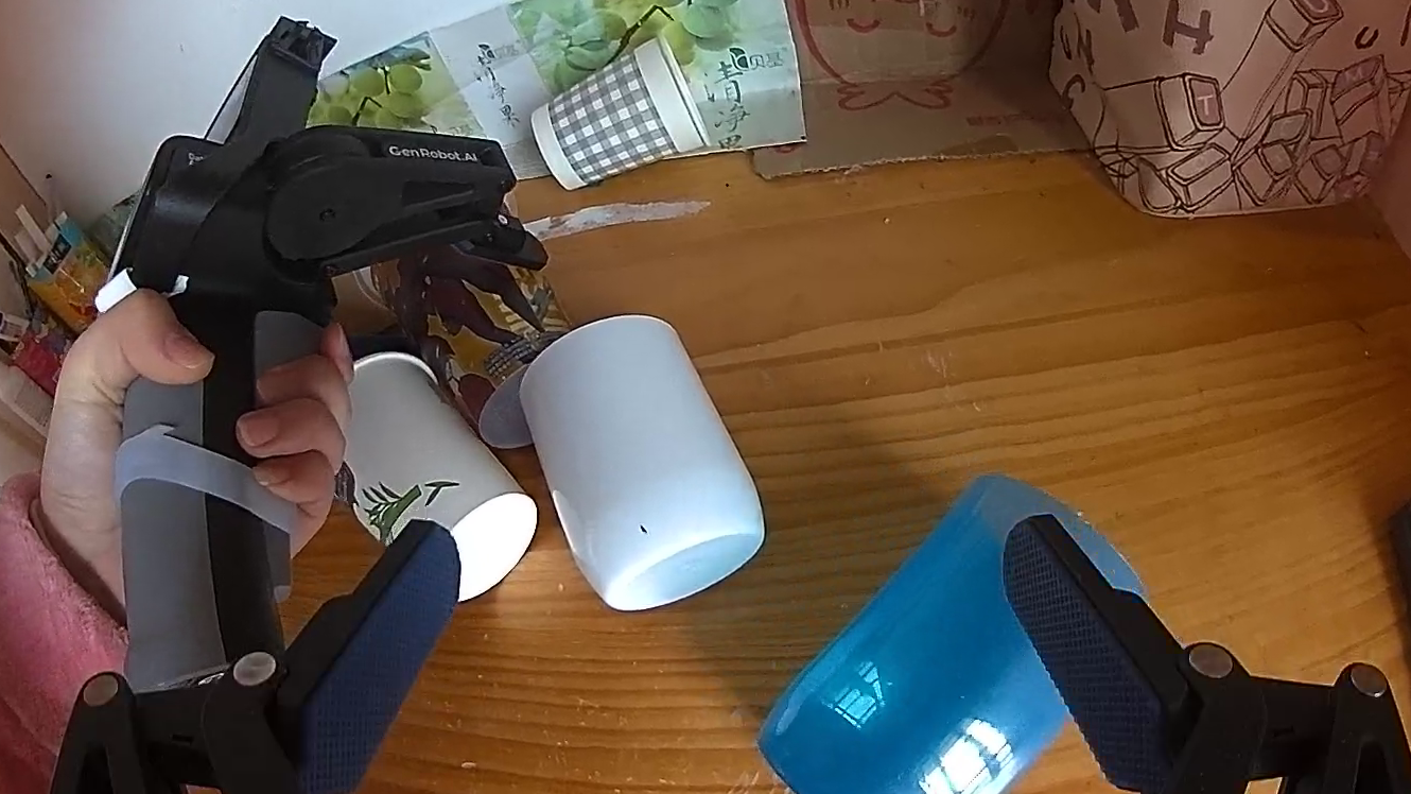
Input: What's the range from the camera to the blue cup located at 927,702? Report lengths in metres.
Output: 0.132 m
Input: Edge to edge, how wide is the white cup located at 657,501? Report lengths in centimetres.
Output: 6.1 cm
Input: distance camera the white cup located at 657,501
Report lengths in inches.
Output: 7.4 in
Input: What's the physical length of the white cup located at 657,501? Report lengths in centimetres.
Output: 9.9 cm
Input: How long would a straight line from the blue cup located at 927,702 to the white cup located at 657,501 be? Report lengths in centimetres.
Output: 9.5 cm
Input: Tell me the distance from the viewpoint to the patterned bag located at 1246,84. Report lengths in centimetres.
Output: 20.4 cm
